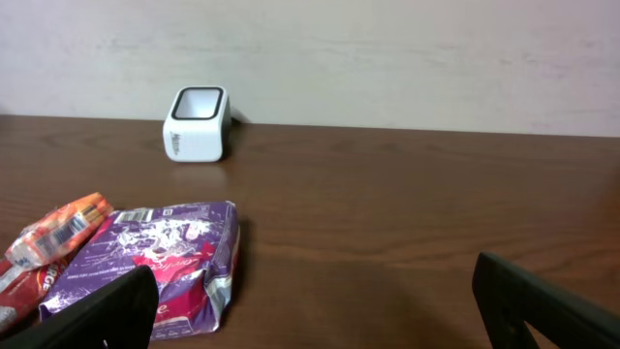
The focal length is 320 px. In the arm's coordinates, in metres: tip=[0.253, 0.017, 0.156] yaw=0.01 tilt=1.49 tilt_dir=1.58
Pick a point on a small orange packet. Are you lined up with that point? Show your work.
Small orange packet: at (50, 237)
Going straight down, the gripper lands: below the image
Gap right in the image ~ -0.216 m
Gap up in the image ~ 0.135 m
Image right, in the arm's axes = (cos(yaw), sin(yaw)) = (cos(0.01), sin(0.01)) = (1.000, 0.010)
Image up, in the arm's axes = (-sin(yaw), cos(yaw)) = (-0.010, 1.000)
Move = gap right * image right + gap up * image up = -0.216 * (1.000, 0.010) + 0.135 * (-0.010, 1.000) = (-0.217, 0.133) m
Target = tip + move = (0.253, 0.017) + (-0.217, 0.133) = (0.036, 0.150) m
Distance to move = sqrt((-0.217)**2 + 0.133**2) = 0.255 m
Lined up (within 0.02 m)? 0.255 >= 0.02, so no
